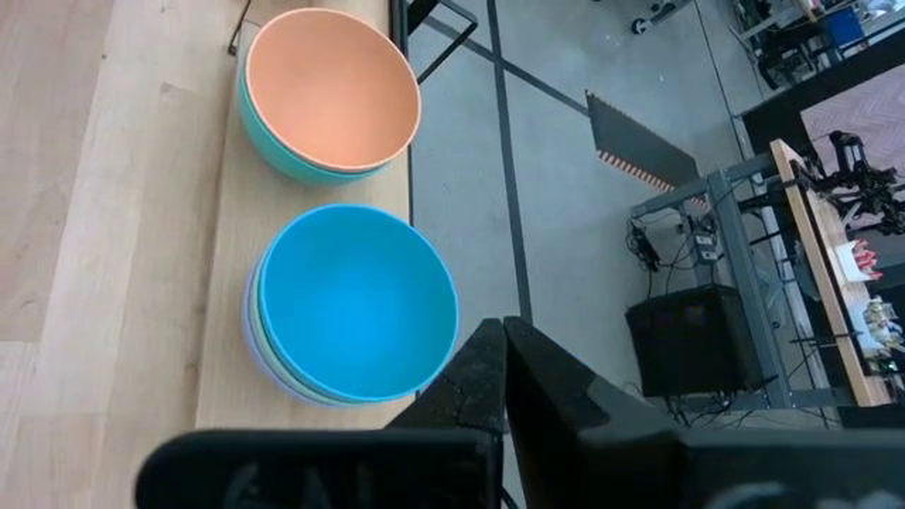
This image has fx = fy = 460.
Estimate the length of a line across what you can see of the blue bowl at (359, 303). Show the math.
True size ≈ 14.5 cm
Edges: (358, 205), (358, 400)
Size in pixels = 400 - 205 = 195 px
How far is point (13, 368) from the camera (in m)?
0.314
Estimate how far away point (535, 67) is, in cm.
248.9
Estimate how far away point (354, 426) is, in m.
0.414
